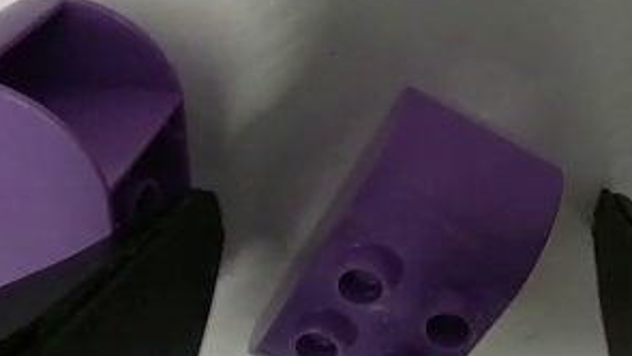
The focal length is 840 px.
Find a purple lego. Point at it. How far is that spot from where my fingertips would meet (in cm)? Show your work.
Where the fingertips would meet: pixel (406, 215), depth ~ 14.9 cm
Purple lego: pixel (433, 236), depth ~ 13.4 cm
Forward = object depth - fingertip depth = 13.4 - 14.9 = -1.5 cm
Right of the fingertips ~ 0.5 cm
Down from the fingertips ~ 0.2 cm
Straight-line distance = sqrt(forward**2 + right**2 + down**2) = sqrt((-1.5)**2 + 0.5**2 + 0.2**2) = 1.6 cm
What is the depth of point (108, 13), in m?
0.138
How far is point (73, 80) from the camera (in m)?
0.126
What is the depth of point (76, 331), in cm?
9.0
